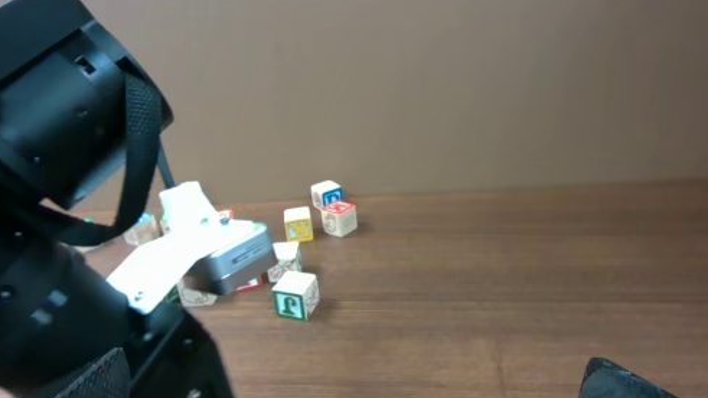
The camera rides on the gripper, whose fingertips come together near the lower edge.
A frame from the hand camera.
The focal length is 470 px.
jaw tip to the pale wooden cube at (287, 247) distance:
37.7 cm
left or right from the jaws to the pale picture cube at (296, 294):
left
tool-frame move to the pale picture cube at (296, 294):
left 5.2 cm, down 16.2 cm, forward 26.0 cm
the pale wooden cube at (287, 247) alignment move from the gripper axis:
left 6.9 cm, down 15.8 cm
